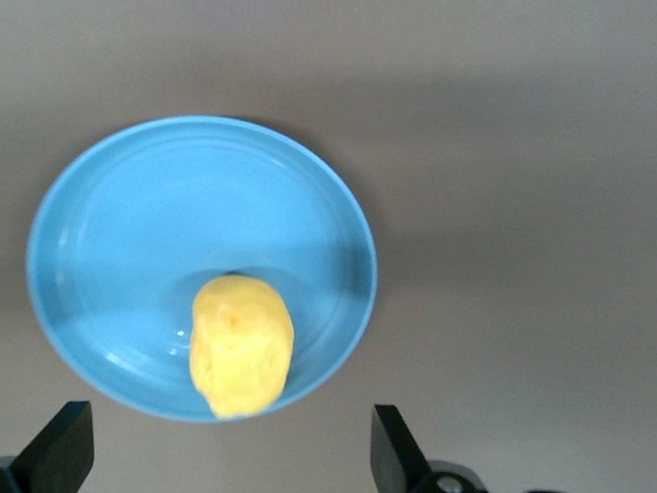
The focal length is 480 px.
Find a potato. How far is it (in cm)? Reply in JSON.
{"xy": [242, 345], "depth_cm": 26.3}
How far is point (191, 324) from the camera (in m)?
0.304
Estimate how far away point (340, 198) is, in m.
0.264
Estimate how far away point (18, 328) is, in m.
0.309
